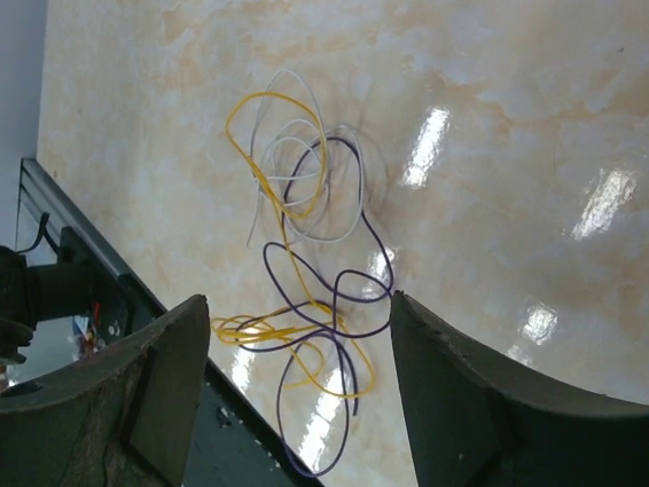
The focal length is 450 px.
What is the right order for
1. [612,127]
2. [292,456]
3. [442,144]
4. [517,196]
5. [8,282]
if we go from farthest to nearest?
[8,282] > [292,456] > [442,144] > [517,196] > [612,127]

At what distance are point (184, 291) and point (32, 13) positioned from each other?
1.612 feet

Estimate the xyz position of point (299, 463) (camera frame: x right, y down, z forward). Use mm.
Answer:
(-18, 156, 316)

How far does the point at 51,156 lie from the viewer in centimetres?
60.2

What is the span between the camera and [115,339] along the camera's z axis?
477 mm

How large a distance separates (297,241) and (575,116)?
172 mm

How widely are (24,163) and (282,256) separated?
58.2 cm

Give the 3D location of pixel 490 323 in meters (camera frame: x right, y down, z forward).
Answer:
(0.079, 0.038, 0.216)

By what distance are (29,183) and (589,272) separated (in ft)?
2.427

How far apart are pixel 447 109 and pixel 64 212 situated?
527 millimetres

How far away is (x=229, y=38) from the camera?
32.9cm

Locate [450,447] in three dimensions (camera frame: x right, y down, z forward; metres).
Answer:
(0.025, 0.041, 0.090)

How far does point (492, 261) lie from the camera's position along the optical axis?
0.213 meters

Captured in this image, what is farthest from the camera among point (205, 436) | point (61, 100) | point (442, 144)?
point (61, 100)

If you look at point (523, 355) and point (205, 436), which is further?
point (205, 436)

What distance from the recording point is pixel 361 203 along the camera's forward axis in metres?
0.261

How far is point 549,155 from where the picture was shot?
0.193 metres

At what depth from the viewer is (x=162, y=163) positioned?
407 mm

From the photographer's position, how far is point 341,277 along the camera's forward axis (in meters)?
0.275

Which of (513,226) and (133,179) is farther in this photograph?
(133,179)

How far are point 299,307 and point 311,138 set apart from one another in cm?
11.1

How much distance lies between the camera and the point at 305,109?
11.18 inches
